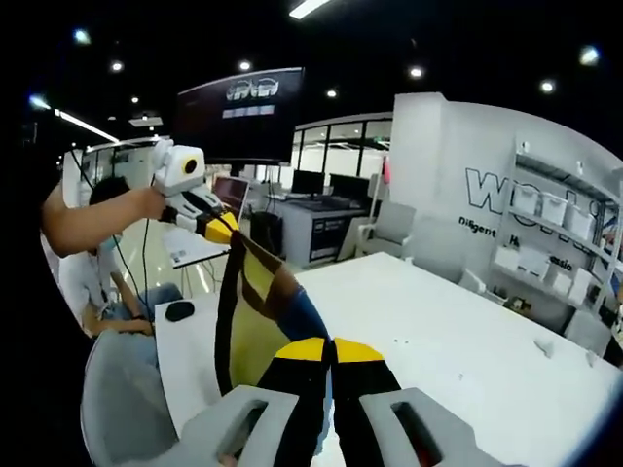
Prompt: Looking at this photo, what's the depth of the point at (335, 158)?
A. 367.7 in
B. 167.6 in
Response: B

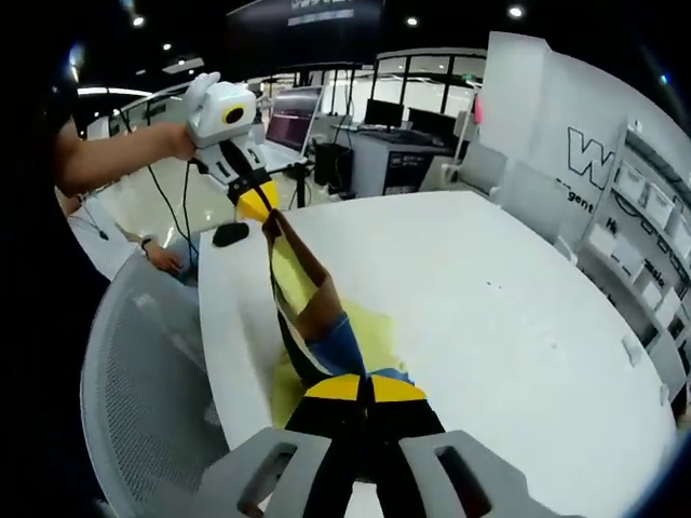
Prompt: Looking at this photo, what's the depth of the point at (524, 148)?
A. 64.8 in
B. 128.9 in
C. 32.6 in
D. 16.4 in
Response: A

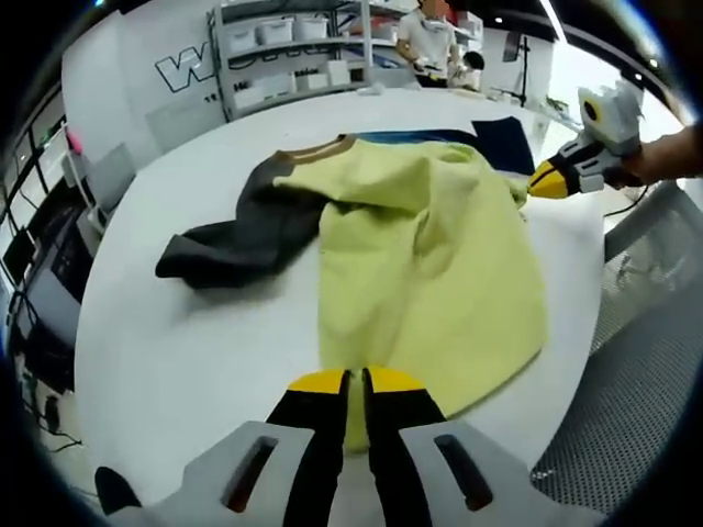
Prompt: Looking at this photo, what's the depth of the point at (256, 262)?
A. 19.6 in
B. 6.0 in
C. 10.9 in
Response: B

